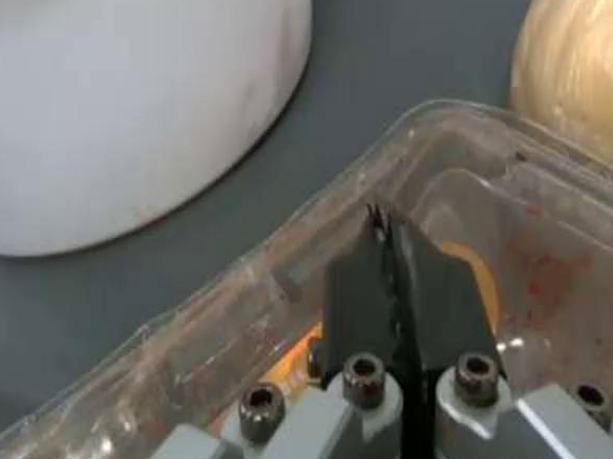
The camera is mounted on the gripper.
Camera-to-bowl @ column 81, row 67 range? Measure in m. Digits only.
0.150
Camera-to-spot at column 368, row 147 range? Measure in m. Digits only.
0.197
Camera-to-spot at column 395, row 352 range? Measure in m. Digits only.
0.101
